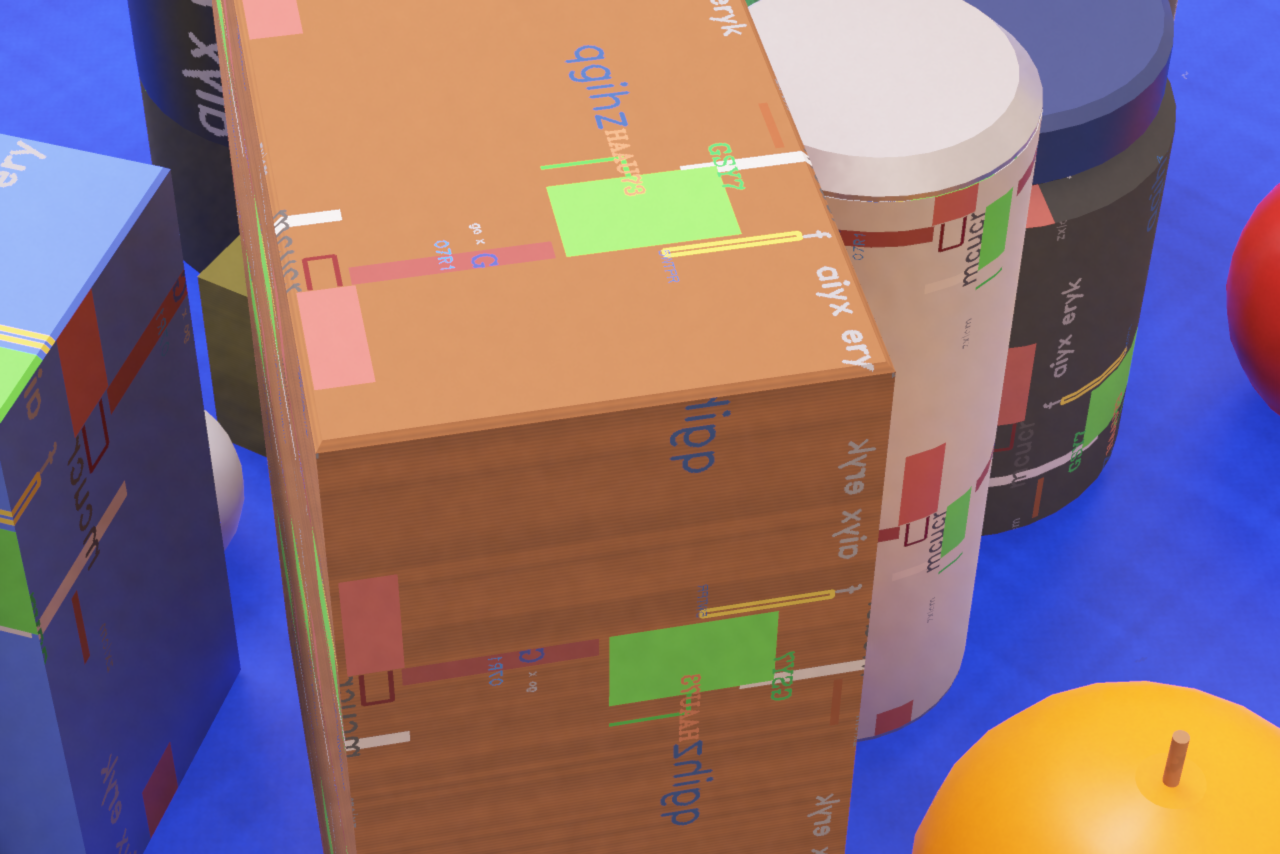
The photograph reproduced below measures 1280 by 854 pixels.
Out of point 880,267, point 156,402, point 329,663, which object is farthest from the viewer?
point 156,402

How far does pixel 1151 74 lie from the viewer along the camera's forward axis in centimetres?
46.4

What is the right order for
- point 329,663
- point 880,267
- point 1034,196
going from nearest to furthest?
point 329,663, point 880,267, point 1034,196

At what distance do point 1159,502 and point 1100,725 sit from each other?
0.131m

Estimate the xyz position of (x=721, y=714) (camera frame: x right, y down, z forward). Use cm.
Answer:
(0.9, 3.1, 29.5)

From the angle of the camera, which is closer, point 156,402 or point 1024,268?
point 156,402

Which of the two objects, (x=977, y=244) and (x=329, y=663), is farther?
(x=977, y=244)

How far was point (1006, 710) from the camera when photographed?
49.5cm

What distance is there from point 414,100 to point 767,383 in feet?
0.185

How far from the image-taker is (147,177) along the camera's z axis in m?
0.413

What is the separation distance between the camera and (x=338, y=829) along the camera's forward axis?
14.00 inches

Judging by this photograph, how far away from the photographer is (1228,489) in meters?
0.535

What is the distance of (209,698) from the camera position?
48.5cm

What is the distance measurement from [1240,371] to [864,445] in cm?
30.7

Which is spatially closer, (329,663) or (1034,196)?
(329,663)

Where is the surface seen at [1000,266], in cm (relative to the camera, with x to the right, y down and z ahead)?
(5.5, -2.5, 41.8)

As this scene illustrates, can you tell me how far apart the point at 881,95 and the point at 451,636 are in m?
0.157

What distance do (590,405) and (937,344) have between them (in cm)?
16.9

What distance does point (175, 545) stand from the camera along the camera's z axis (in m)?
0.452

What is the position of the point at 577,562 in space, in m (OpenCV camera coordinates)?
(-0.006, 0.014, 0.273)

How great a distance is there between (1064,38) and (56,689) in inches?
7.92

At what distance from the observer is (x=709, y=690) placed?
29.1 centimetres

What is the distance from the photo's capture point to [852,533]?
27.8 centimetres
